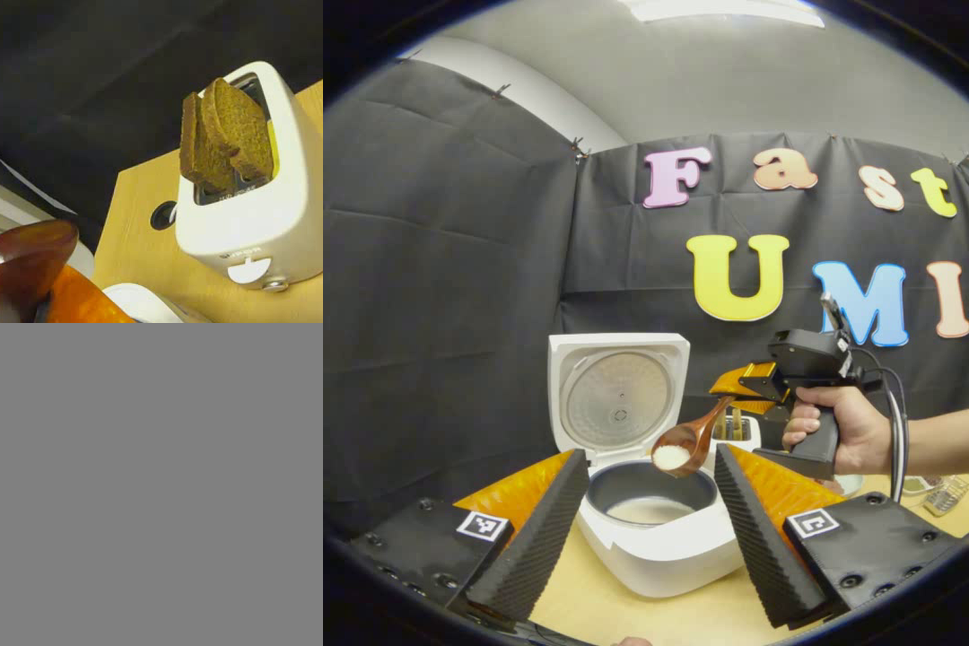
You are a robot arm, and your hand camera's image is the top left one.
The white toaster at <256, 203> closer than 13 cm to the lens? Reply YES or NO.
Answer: NO.
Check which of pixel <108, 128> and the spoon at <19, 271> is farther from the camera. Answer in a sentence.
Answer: Between the spoon at <19, 271> and pixel <108, 128>, the one that lies farther from the camera is pixel <108, 128>.
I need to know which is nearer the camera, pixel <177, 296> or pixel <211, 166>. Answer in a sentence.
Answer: Of pixel <211, 166> and pixel <177, 296>, the one nearer the lens is pixel <211, 166>.
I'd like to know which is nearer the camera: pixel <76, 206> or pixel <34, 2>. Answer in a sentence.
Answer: Pixel <76, 206> and pixel <34, 2> differ in depth, and the closer of them is pixel <34, 2>.
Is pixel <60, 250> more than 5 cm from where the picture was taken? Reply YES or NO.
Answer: YES.
